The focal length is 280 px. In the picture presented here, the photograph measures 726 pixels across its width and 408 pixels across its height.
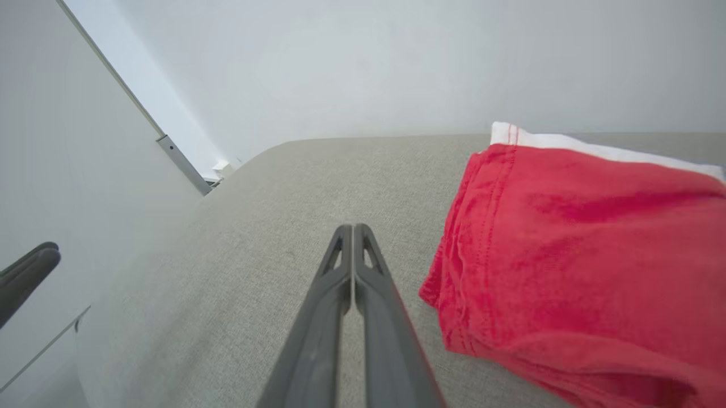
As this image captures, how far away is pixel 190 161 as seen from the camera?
3.443 ft

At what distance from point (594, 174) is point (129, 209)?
3.876 ft

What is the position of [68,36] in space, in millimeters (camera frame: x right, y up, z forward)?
(-767, 491, 665)

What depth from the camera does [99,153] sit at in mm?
822

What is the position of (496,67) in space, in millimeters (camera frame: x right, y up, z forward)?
(215, 253, 437)

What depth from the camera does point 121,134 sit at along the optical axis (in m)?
0.865

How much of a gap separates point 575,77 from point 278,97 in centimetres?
64.9

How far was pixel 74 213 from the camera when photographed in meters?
0.751

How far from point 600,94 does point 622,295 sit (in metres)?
0.430

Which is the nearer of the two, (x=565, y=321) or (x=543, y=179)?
(x=565, y=321)

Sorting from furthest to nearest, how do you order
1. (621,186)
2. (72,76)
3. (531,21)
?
(72,76) > (531,21) > (621,186)

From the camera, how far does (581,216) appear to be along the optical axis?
0.135 metres

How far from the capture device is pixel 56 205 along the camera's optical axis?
2.312 ft

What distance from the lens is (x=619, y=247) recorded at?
12.0 centimetres

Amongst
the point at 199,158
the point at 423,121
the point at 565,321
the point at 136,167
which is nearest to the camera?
the point at 565,321

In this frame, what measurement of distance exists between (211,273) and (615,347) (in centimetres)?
35.0

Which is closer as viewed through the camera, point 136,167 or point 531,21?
point 531,21

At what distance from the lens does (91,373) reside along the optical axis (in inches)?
11.89

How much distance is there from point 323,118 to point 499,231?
65.3 cm

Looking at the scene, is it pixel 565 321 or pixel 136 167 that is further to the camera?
pixel 136 167

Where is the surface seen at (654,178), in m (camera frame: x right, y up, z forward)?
(0.143, 0.023, 0.129)

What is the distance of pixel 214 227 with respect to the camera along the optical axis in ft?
1.310
